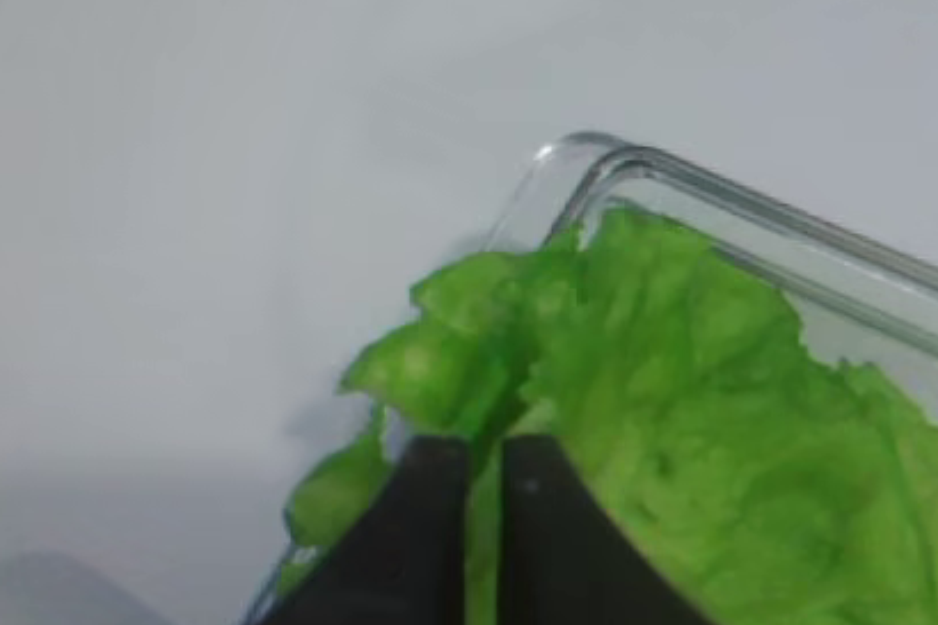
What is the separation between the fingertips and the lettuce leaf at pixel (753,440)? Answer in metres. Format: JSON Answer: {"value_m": 0.073}
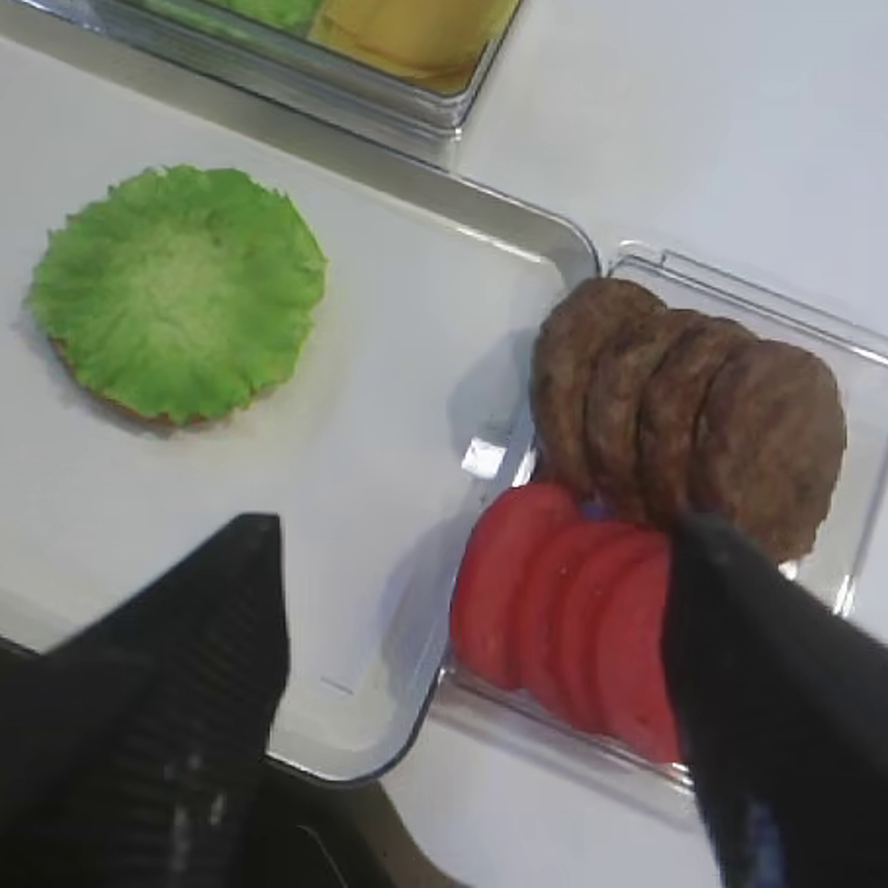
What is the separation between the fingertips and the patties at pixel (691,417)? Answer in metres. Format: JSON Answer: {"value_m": 0.255}
